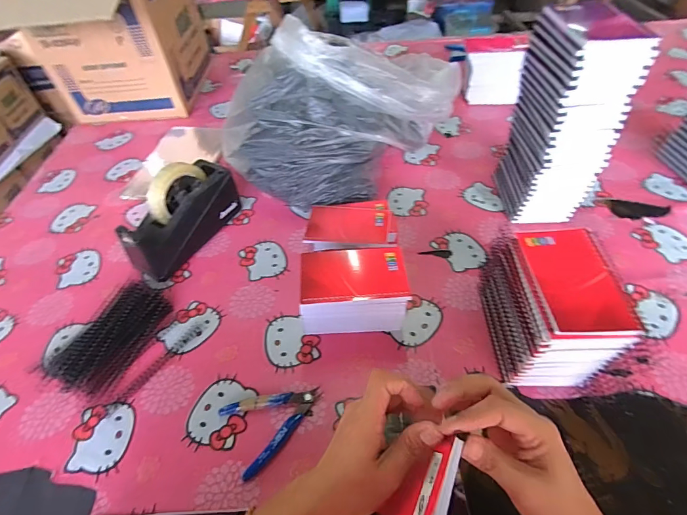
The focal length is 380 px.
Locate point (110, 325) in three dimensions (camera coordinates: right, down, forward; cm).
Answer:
(-32.1, 9.3, 50.9)

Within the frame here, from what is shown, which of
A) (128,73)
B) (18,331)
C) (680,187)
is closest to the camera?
(18,331)

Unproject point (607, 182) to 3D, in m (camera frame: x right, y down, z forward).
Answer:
(0.488, -0.140, 0.712)

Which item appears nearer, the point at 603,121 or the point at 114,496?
the point at 114,496

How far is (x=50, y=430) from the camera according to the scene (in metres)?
0.459

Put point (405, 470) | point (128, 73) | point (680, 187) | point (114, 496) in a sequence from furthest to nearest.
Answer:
point (128, 73), point (680, 187), point (114, 496), point (405, 470)

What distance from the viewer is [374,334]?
52.7 centimetres

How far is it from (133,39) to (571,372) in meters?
1.011

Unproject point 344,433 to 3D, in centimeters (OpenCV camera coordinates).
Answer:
(0.0, 14.6, 31.4)

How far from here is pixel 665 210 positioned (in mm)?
654

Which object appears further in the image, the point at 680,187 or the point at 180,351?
the point at 680,187

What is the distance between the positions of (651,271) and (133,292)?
768 millimetres

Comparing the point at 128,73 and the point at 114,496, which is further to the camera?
the point at 128,73

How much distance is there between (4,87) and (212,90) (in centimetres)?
162.1

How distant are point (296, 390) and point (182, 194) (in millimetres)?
360

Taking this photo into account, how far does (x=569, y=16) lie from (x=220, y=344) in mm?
647

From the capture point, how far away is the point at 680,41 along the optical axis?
110.5cm

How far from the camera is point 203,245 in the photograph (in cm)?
65.3

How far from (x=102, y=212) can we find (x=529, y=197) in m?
0.780

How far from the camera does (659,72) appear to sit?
1.000m

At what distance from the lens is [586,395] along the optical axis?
46.0 centimetres

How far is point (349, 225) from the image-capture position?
60.8cm

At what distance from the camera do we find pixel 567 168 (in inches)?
21.79
